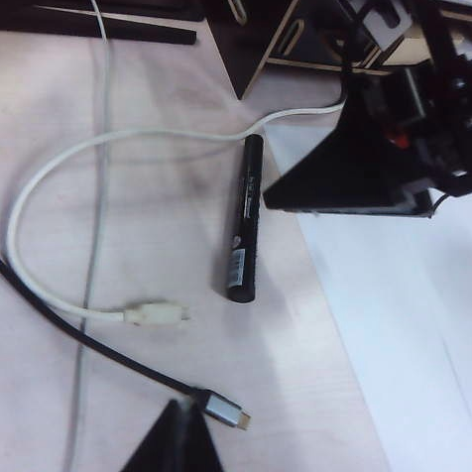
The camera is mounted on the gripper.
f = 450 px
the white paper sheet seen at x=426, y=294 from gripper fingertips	31 centimetres
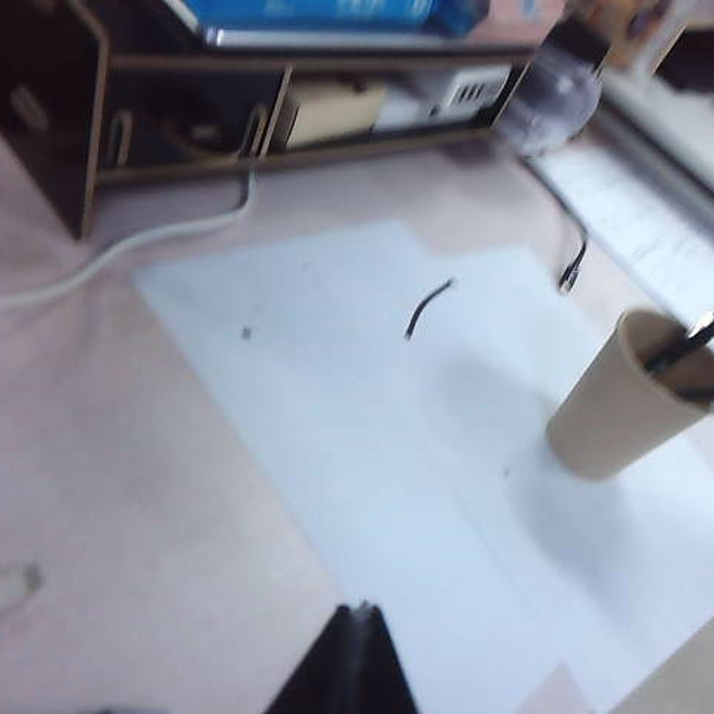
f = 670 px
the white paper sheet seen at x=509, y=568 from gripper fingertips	28 centimetres
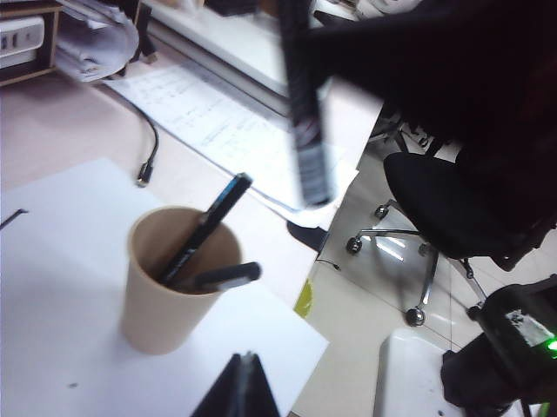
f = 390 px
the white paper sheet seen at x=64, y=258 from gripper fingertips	28 centimetres
